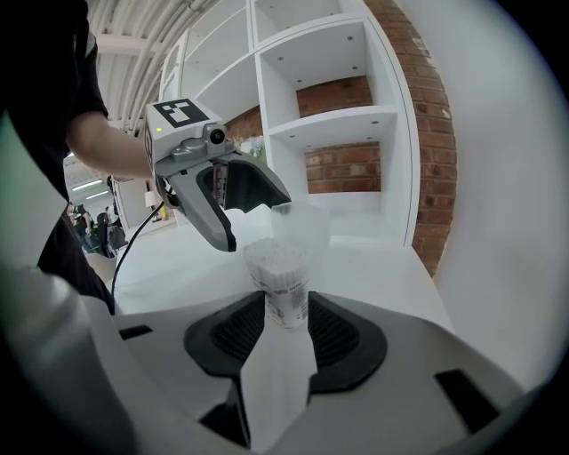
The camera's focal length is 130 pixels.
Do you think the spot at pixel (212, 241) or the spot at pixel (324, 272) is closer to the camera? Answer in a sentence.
The spot at pixel (212, 241) is closest.
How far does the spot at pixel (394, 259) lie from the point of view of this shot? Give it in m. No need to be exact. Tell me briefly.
Estimated at 0.19 metres.
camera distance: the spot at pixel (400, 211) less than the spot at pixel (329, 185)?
yes
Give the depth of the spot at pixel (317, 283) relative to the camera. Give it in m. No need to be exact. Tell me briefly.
Around 0.18 metres.
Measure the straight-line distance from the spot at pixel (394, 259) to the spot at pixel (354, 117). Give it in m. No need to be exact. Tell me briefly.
Roughly 0.26 metres in a straight line.
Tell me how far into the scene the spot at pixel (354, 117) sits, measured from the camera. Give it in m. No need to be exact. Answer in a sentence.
The spot at pixel (354, 117) sits about 0.19 metres away.
